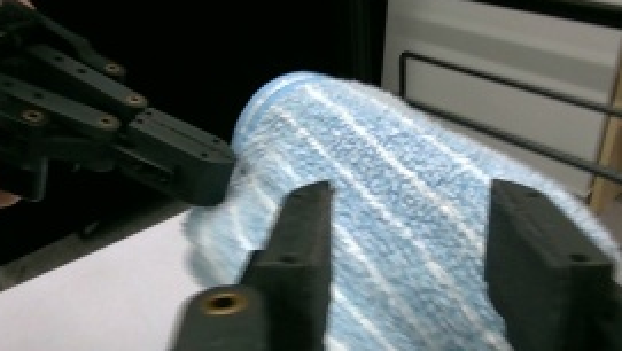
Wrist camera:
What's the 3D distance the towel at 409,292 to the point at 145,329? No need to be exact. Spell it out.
forty centimetres
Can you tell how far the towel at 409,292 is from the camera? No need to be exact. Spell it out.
fifteen centimetres
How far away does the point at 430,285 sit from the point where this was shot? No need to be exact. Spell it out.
fifteen centimetres
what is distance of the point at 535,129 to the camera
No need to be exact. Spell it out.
one hundred forty-eight centimetres
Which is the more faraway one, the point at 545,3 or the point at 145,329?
the point at 545,3
